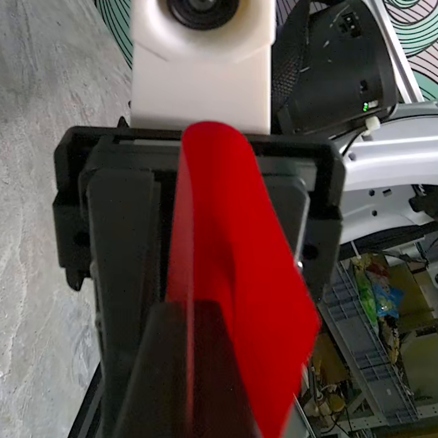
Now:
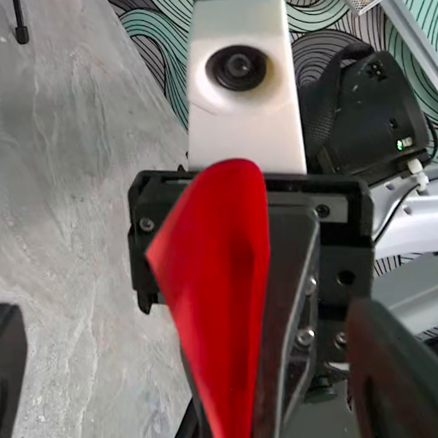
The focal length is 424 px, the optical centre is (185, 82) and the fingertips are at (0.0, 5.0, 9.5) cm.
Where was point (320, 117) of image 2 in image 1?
[284, 72]
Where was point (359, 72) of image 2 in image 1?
[331, 25]
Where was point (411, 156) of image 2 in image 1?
[371, 114]
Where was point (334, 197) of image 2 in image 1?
[301, 162]
